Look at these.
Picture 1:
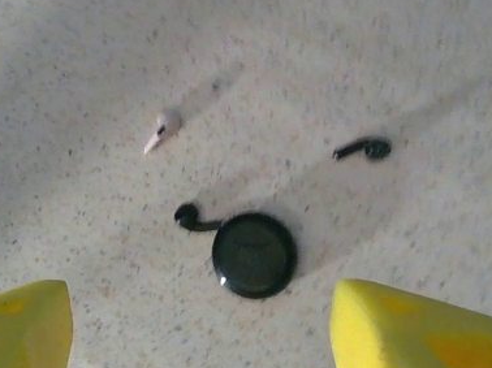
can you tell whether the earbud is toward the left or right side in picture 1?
right

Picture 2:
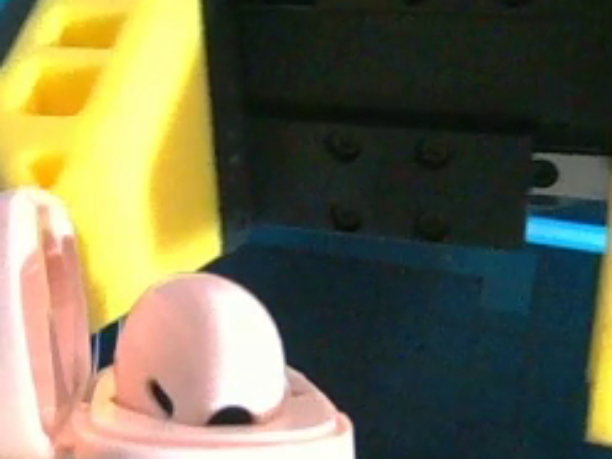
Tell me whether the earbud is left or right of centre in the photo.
left

